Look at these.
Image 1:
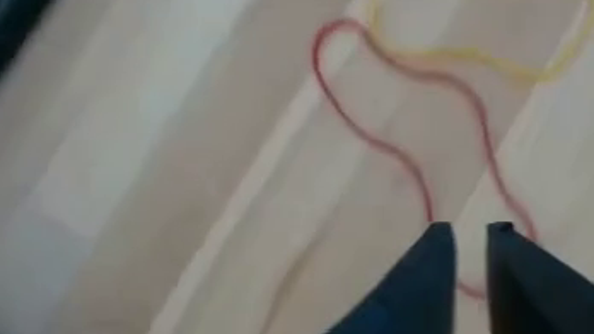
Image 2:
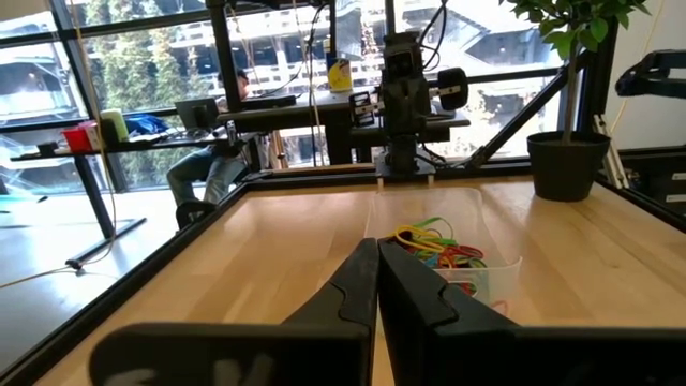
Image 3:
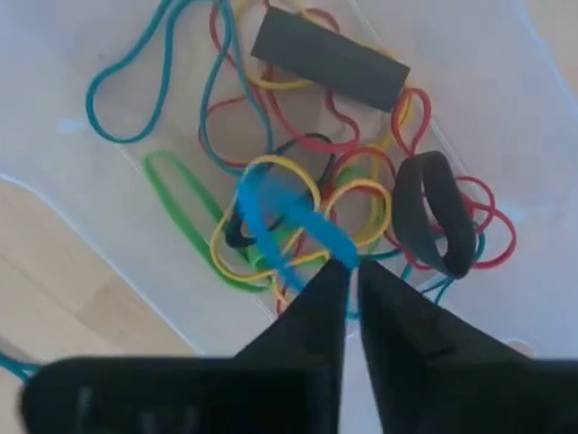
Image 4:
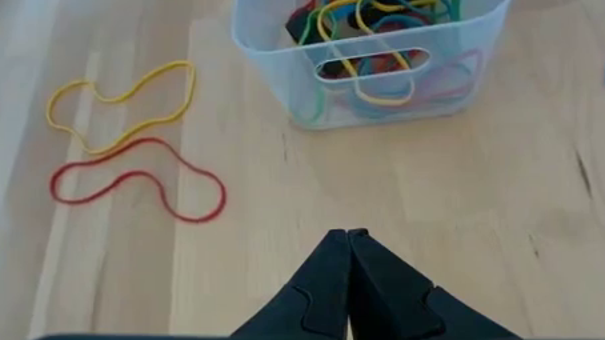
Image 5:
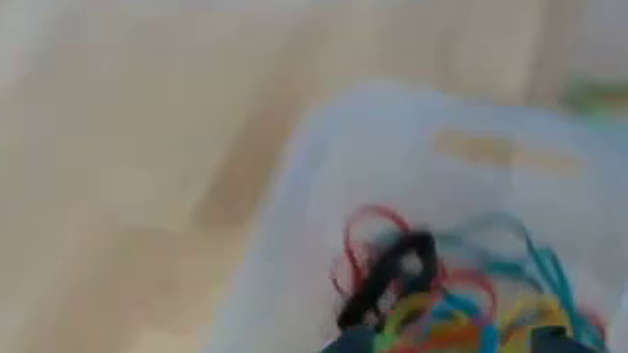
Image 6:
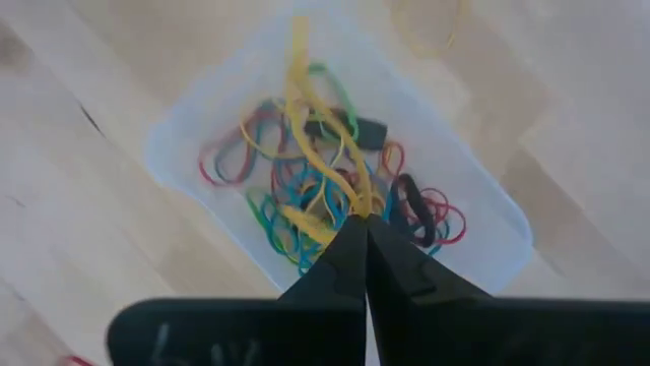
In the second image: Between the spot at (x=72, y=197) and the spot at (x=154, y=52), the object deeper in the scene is the spot at (x=72, y=197).
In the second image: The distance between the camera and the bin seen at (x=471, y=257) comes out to 15.2 inches.
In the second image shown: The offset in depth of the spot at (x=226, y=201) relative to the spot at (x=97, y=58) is -88.5 inches.
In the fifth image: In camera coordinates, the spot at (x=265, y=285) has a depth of 11.0 inches.
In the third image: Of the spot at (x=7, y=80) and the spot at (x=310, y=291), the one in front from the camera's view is the spot at (x=310, y=291).
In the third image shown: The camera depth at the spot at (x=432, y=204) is 6.1 inches.
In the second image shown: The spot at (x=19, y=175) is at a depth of 140.7 inches.
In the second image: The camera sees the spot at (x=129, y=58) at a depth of 114.9 inches.
